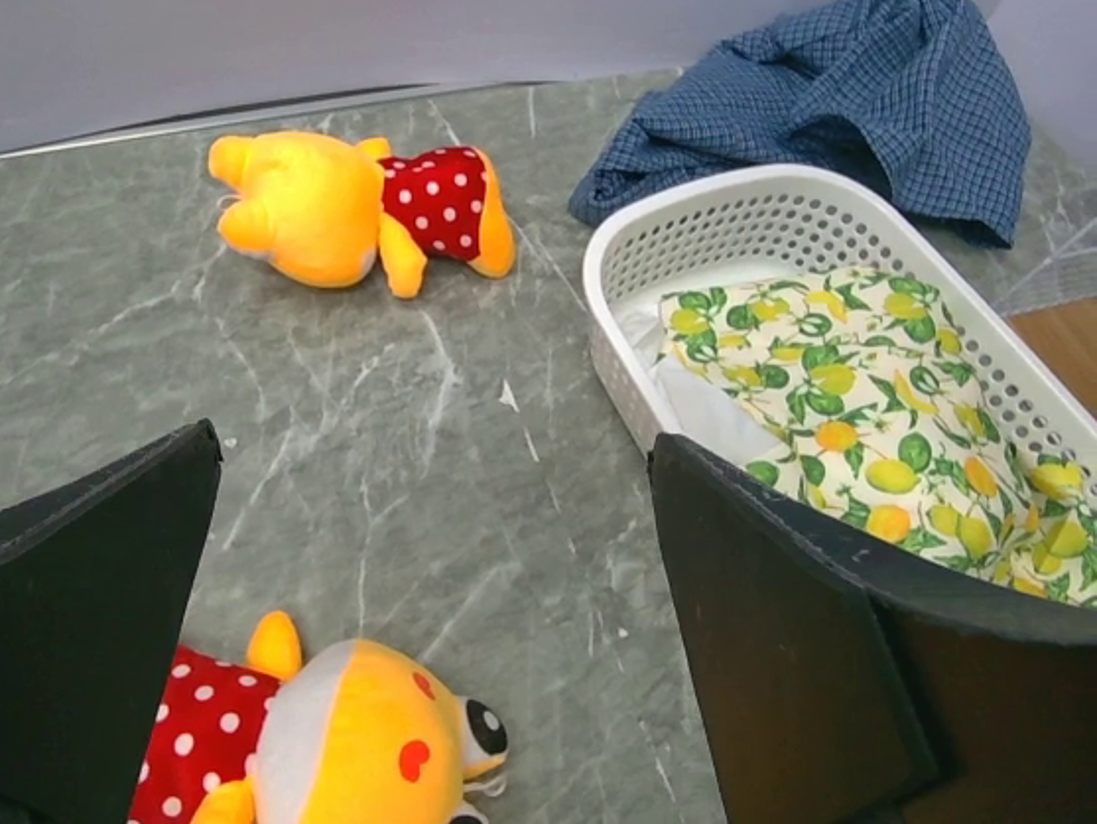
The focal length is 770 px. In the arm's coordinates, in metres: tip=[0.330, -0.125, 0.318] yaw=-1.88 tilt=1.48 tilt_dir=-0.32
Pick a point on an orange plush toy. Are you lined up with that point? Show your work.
Orange plush toy: pixel (329, 204)
Where the gripper would land if lowered vertically: (391, 688)
Gap right in the picture ≈ -0.057 m
Gap up in the picture ≈ 0.278 m
Picture right, in the arm's axes = (cos(yaw), sin(yaw)) = (cos(-1.88), sin(-1.88)) = (-0.304, -0.953)
Picture up, in the arm's axes = (-sin(yaw), cos(yaw)) = (0.953, -0.304)
Move = gap right × picture right + gap up × picture up = -0.057 × (-0.304, -0.953) + 0.278 × (0.953, -0.304) = (0.282, -0.030) m
Goal = tip + move = (0.330, -0.125) + (0.282, -0.030) = (0.612, -0.155) m
Distance to move = √(0.282² + (-0.030)²) = 0.284 m
Lined up (within 0.02 m)? 0.284 ≥ 0.02, so no
